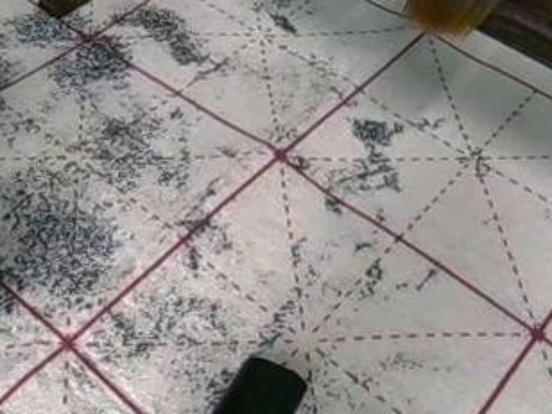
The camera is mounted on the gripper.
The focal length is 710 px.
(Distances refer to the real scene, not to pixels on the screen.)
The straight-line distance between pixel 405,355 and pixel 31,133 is 14.8 cm.
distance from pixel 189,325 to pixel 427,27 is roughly 11.1 cm
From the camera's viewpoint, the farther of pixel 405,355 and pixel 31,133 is pixel 31,133.
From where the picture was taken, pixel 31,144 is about 24.3 cm away.
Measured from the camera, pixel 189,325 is 20.9 cm away.
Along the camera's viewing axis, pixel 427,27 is 21.6 cm out.
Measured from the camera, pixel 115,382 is 19.4 cm away.
